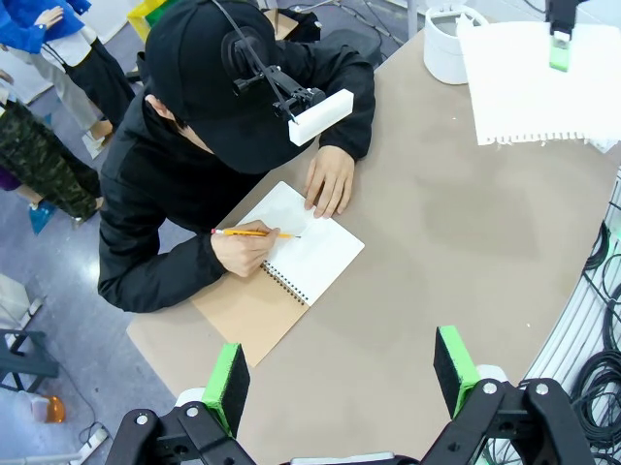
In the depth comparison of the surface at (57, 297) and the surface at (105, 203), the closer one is the surface at (105, 203).
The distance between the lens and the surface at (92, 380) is 1.466 meters.
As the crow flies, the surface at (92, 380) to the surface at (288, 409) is 1.519 meters.
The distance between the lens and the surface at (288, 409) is 0.515 meters.
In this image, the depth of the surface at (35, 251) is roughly 1.855 meters.
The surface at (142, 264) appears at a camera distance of 0.608 meters.
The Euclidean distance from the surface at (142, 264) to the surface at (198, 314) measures 0.144 meters.
